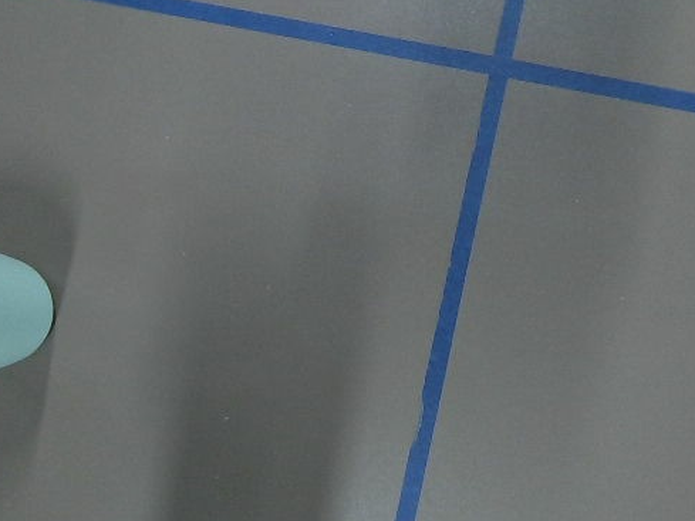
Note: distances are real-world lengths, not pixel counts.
### Next, the distance between the point at (528, 244) and the point at (94, 178).
Around 23.8 cm, point to point.

### Please compute the straight-line distance between the point at (218, 3) and the point at (425, 33).
Straight line: 11.5 cm.

### If I drew a straight line from the point at (454, 6) to the point at (94, 237), how long would it be?
It's about 23.2 cm.

### Along the viewing direction, how far away is the point at (528, 244)?
It's roughly 34.3 cm from the lens.

### For this image, determine the depth of the point at (454, 6).
I'd estimate 35.5 cm.

